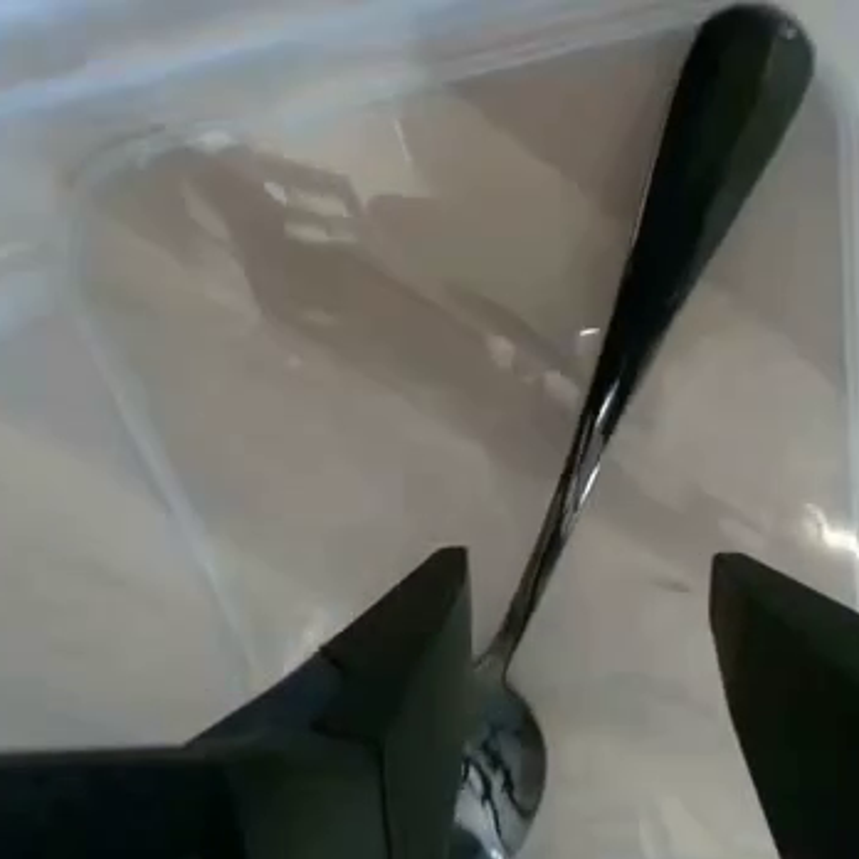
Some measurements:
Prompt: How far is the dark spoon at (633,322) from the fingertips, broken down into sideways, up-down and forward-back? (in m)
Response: right by 0.005; up by 0.029; forward by 0.032

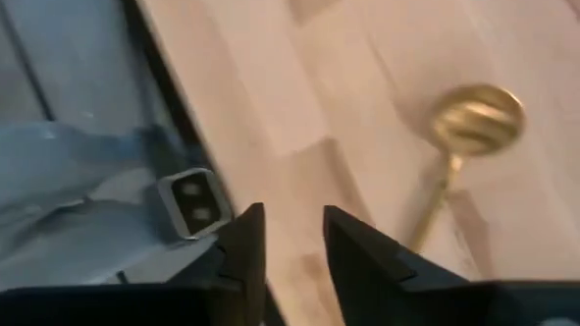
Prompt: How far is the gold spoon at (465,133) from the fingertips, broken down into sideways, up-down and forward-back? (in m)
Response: right by 0.090; up by 0.012; forward by 0.064

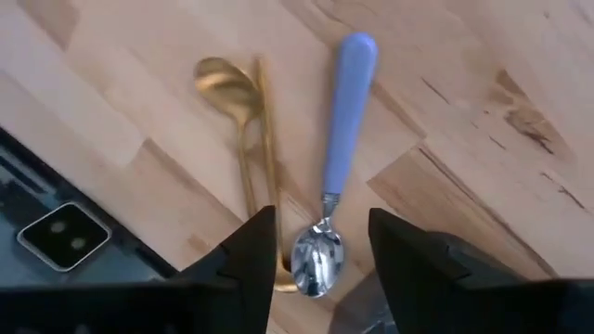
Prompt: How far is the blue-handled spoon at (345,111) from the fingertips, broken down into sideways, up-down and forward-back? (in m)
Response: right by 0.012; up by 0.027; forward by 0.065

